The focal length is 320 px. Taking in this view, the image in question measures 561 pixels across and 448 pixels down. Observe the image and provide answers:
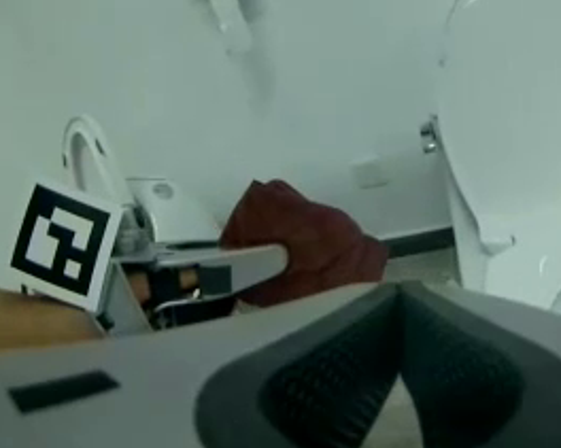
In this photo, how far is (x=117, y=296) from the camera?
0.703ft

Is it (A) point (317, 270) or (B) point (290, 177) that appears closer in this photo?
(A) point (317, 270)

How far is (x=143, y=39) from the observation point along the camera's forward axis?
91.3cm

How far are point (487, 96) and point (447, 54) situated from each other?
0.288 ft

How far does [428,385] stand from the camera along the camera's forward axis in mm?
96

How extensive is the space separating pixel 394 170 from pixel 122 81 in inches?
37.31

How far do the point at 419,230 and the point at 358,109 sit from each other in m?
0.461

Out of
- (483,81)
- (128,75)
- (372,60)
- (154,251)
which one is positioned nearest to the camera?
(154,251)

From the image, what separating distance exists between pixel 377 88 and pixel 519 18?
18.36 inches

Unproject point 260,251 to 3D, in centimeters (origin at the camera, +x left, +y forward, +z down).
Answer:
(1.6, 26.2, 2.1)

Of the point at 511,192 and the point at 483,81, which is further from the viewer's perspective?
the point at 511,192

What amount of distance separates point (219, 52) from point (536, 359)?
0.962 m

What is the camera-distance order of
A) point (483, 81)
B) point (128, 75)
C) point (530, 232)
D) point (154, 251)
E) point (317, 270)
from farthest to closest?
point (128, 75)
point (530, 232)
point (483, 81)
point (317, 270)
point (154, 251)

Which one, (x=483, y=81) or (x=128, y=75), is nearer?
(x=483, y=81)

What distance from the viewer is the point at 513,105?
1.145ft

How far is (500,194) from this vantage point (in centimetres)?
41.6

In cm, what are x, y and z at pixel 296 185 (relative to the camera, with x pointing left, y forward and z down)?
(-4.8, 104.7, -11.9)

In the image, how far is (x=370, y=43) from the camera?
67.3 centimetres

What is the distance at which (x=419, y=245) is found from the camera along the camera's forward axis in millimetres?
1028

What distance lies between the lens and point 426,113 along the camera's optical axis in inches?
28.97

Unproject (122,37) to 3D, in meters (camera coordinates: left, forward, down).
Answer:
(0.547, 0.939, -0.545)

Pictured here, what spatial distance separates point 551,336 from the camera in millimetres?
61

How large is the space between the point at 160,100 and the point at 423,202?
0.904 meters
